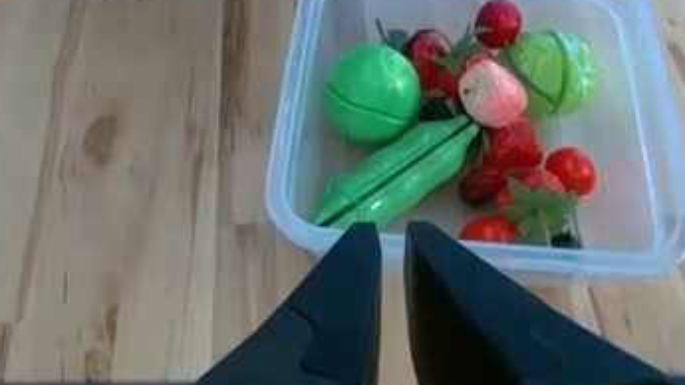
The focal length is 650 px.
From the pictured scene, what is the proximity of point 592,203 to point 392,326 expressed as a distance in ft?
0.441

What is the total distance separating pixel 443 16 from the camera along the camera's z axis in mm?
390

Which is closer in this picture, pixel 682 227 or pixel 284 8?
pixel 682 227

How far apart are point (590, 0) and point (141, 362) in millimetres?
315

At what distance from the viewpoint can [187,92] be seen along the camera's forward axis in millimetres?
404

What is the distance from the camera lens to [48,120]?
0.392m

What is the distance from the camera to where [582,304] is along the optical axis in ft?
1.108

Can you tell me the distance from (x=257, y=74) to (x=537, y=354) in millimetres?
367

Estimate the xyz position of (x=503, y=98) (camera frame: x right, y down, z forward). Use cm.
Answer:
(8.3, -4.9, 33.1)

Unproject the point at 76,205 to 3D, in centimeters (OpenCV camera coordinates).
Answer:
(-15.1, 0.7, 36.2)

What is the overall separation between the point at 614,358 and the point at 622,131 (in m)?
0.357

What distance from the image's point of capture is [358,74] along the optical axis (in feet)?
1.180

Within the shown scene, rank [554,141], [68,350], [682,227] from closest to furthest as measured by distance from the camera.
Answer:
[682,227] → [68,350] → [554,141]

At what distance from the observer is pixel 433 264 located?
0.088m

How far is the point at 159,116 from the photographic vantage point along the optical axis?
0.395 metres

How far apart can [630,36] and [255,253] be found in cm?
23.9

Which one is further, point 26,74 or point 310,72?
point 26,74

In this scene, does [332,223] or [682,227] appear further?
[332,223]

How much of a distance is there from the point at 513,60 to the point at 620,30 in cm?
6.4

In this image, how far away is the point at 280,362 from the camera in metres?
0.063

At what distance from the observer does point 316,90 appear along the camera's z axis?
0.373m

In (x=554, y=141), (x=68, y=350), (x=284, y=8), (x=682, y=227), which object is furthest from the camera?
(x=284, y=8)

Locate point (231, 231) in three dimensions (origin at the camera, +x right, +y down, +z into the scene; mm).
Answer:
(-61, 21, 356)
